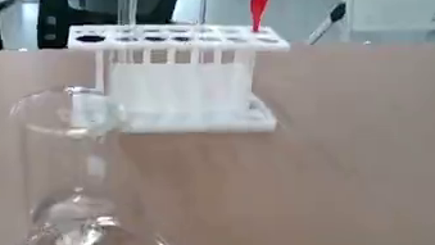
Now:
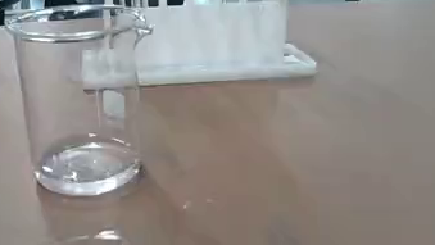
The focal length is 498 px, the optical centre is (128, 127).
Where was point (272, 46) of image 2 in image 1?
[239, 104]
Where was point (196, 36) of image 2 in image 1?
[174, 90]
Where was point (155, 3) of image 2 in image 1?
[140, 60]
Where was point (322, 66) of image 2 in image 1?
[282, 122]
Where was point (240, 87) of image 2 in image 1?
[208, 140]
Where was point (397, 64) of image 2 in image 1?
[347, 123]
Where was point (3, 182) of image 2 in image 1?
[2, 229]
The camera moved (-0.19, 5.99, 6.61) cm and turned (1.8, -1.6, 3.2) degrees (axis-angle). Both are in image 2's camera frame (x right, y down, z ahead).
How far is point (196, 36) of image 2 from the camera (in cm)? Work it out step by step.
Match in image 1: (174, 90)
Lens distortion: small
Corrected for the turn = (174, 90) rotated by (-1.8, 1.6, -3.2) degrees = (186, 103)
Disparity in y = 103 − 36 = 67 px
Pixels from centre = 103 − 127 = -24 px
Depth = (focal length × move down − pixels from centre × move ahead) ÷ disparity = (498 × 5.99 − (-24) × 6.61) ÷ 67 = (2983.02 − (-158.64)) ÷ 67 = 3141.66 ÷ 67 = 46.9 cm
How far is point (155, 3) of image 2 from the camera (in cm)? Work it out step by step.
Match in image 1: (140, 60)
Lens distortion: small
Corrected for the turn = (140, 60) rotated by (-1.8, 1.6, -3.2) degrees = (151, 75)
Disparity in y = 75 − 3 = 72 px
Pixels from centre = 75 − 127 = -52 px
Depth = (focal length × move down − pixels from centre × move ahead) ÷ disparity = (498 × 5.99 − (-52) × 6.61) ÷ 72 = (2983.02 − (-343.72)) ÷ 72 = 3326.74 ÷ 72 = 46.2 cm
